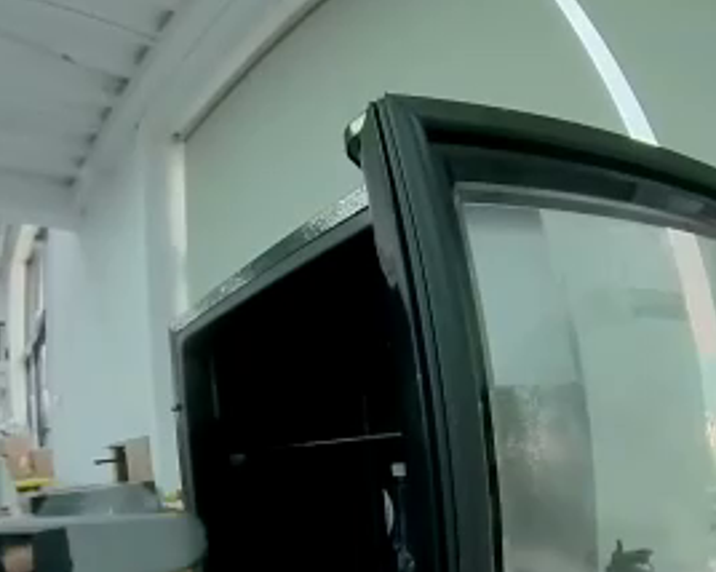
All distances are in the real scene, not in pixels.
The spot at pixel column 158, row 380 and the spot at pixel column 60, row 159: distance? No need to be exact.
My estimate is 2.0 m.
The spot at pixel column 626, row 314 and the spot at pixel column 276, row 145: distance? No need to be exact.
My estimate is 1.6 m.
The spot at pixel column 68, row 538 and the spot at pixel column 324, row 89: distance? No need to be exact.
My estimate is 1.7 m.
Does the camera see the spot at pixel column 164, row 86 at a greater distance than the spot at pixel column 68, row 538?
Yep
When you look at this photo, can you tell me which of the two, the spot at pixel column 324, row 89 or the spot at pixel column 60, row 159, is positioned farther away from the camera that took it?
Looks like the spot at pixel column 60, row 159.
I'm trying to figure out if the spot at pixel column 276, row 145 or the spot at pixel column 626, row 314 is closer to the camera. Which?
The closer one is the spot at pixel column 626, row 314.
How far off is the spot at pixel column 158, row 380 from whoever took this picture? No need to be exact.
Close to 1.6 m.
